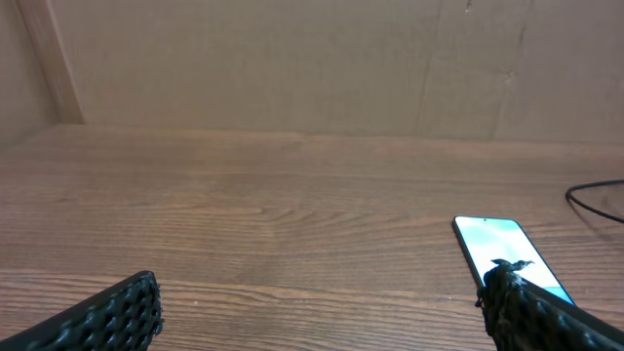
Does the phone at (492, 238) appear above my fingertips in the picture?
yes
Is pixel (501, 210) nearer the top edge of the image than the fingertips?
yes
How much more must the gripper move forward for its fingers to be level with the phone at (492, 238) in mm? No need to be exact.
215 millimetres
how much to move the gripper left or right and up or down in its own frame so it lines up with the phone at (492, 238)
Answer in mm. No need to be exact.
right 201 millimetres, down 145 millimetres
